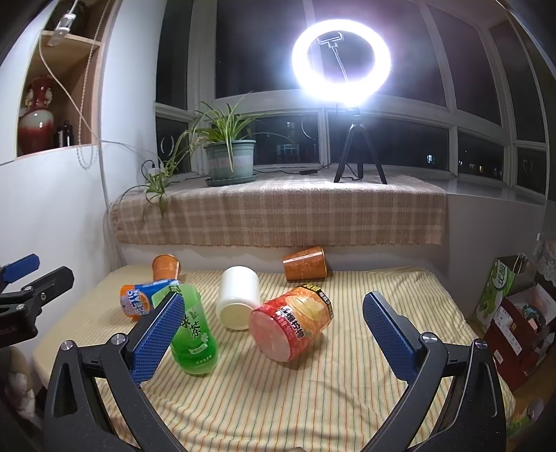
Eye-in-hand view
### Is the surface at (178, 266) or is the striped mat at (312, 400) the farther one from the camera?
the surface at (178, 266)

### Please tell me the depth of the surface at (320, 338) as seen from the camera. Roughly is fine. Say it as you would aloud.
two hundred eighty-three millimetres

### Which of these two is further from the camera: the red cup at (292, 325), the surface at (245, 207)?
the surface at (245, 207)

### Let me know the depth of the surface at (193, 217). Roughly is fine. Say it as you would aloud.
four hundred seventy-eight millimetres

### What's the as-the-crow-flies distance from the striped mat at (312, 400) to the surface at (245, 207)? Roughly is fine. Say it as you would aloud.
three hundred seventy-six millimetres

